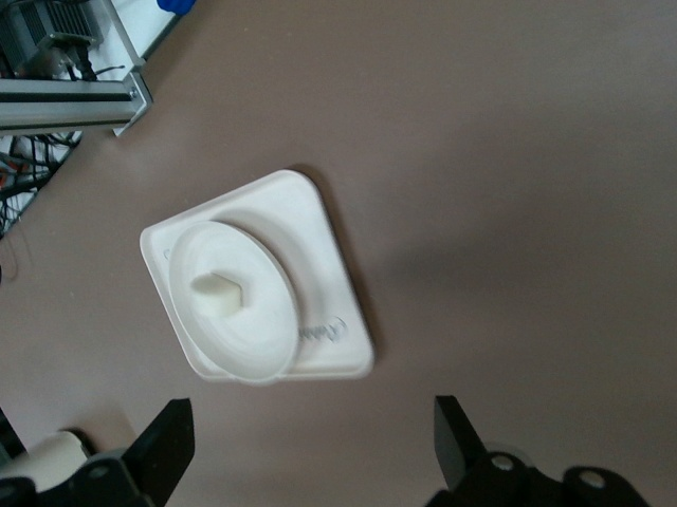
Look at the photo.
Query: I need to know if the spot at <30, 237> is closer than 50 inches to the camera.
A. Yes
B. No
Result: A. Yes
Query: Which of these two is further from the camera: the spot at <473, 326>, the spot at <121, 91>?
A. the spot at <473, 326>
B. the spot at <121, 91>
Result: B. the spot at <121, 91>
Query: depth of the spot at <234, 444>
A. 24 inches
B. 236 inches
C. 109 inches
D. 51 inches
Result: A. 24 inches
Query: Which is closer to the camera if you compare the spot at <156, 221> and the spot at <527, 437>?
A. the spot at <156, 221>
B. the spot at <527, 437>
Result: B. the spot at <527, 437>
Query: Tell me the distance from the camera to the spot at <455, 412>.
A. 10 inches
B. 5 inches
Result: B. 5 inches
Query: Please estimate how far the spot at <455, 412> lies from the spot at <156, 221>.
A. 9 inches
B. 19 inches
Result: B. 19 inches
